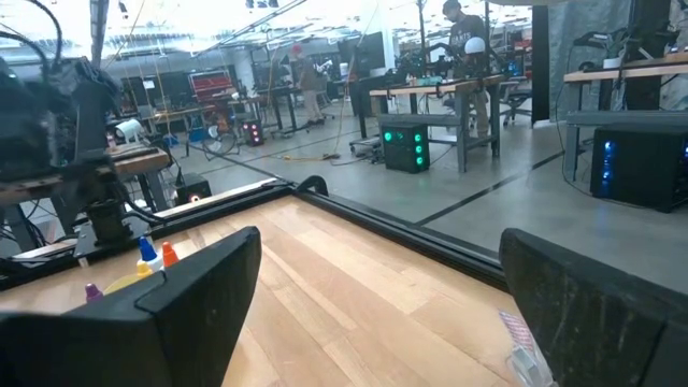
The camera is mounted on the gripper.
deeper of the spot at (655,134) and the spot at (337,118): The spot at (337,118).
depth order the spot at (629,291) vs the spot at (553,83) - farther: The spot at (553,83).
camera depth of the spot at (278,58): 15 ft.
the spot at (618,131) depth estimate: 7 ft.
